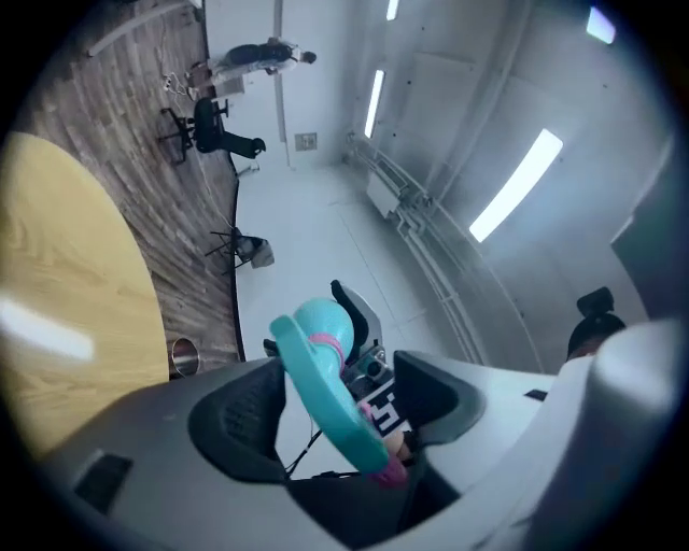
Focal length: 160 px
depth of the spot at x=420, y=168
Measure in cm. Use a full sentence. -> The spot at x=420, y=168 is at a depth of 283.1 centimetres.
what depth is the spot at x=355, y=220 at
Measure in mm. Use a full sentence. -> The range from the camera to the spot at x=355, y=220 is 3589 millimetres.
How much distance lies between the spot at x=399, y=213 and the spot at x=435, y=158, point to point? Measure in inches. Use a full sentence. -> The estimated distance from the spot at x=435, y=158 to the spot at x=399, y=213 is 50.3 inches.
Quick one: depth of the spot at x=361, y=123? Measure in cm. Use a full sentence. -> The depth of the spot at x=361, y=123 is 347.3 centimetres.
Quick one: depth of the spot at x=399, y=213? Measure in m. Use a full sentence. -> The camera is separated from the spot at x=399, y=213 by 2.934 metres.
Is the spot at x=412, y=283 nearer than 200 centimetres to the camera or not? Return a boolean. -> False
